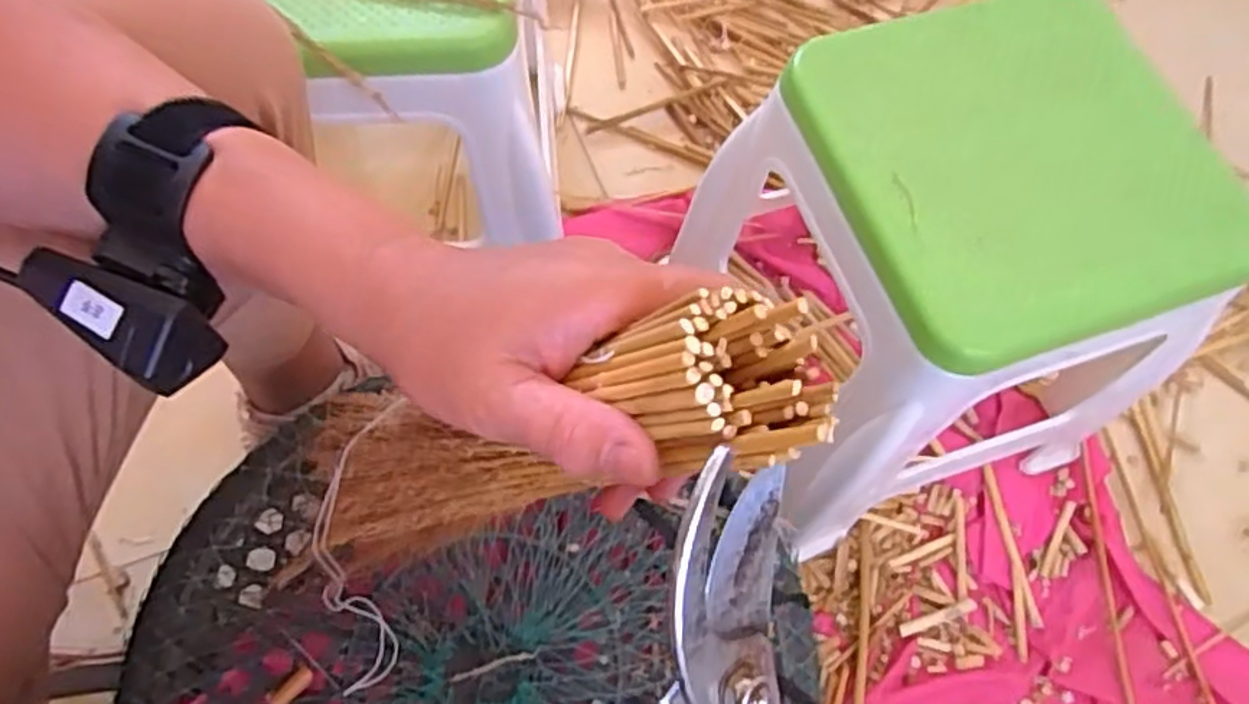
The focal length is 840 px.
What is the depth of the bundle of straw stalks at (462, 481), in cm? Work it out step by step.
Opposite edges: (311, 456), (837, 320)
True span ≈ 19.8 cm
Span in the image = √((837 - 311)² + (456 - 320)²) = 543 px
Depth = focal length × true span / span in the image = 840 × 19.8 / 543 = 30.6 cm
